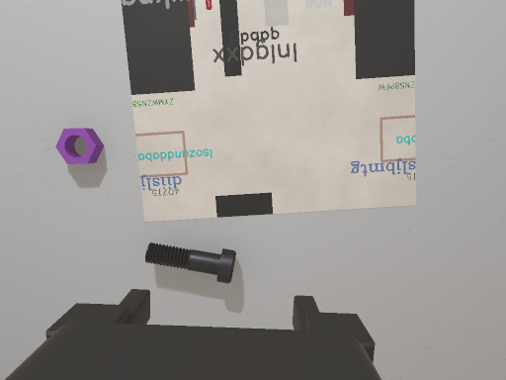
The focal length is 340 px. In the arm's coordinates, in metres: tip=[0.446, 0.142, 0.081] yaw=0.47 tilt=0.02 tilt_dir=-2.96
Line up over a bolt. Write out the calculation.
Bolt: at (194, 260)
Spot straight below the gripper: (237, 238)
Offset right in the picture ≈ -0.030 m
Offset up in the picture ≈ -0.013 m
Picture right, in the arm's axes = (cos(yaw), sin(yaw)) = (cos(0.47), sin(0.47)) = (0.892, 0.453)
Picture up, in the arm's axes = (-sin(yaw), cos(yaw)) = (-0.453, 0.892)
Move = offset right × picture right + offset up × picture up = -0.030 × (0.892, 0.453) + (-0.013) × (-0.453, 0.892) = (-0.021, -0.025) m
New position = tip + move = (0.446, 0.142) + (-0.021, -0.025) = (0.425, 0.117) m
Length of the move = √((-0.021)² + (-0.025)²) = 0.033 m
Lined up already (within 0.02 m)? 0.033 ≥ 0.02, so no
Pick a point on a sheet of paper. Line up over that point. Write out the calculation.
Sheet of paper: at (272, 105)
Spot straight below the gripper: (237, 238)
Offset right in the picture ≈ 0.022 m
Offset up in the picture ≈ 0.103 m
Picture right, in the arm's axes = (cos(yaw), sin(yaw)) = (cos(0.47), sin(0.47)) = (0.892, 0.453)
Picture up, in the arm's axes = (-sin(yaw), cos(yaw)) = (-0.453, 0.892)
Move = offset right × picture right + offset up × picture up = 0.022 × (0.892, 0.453) + 0.103 × (-0.453, 0.892) = (-0.027, 0.102) m
New position = tip + move = (0.446, 0.142) + (-0.027, 0.102) = (0.419, 0.244) m
Length of the move = √((-0.027)² + 0.102²) = 0.106 m
Lined up already (within 0.02 m)? 0.106 ≥ 0.02, so no
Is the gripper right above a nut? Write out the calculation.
Nut: at (69, 146)
Spot straight below the gripper: (237, 238)
Offset right in the picture ≈ -0.127 m
Offset up in the picture ≈ 0.066 m
Picture right, in the arm's axes = (cos(yaw), sin(yaw)) = (cos(0.47), sin(0.47)) = (0.892, 0.453)
Picture up, in the arm's axes = (-sin(yaw), cos(yaw)) = (-0.453, 0.892)
Move = offset right × picture right + offset up × picture up = -0.127 × (0.892, 0.453) + 0.066 × (-0.453, 0.892) = (-0.143, 0.001) m
New position = tip + move = (0.446, 0.142) + (-0.143, 0.001) = (0.303, 0.143) m
Length of the move = √((-0.143)² + 0.001²) = 0.143 m
Lined up (within 0.02 m)? 0.143 ≥ 0.02, so no
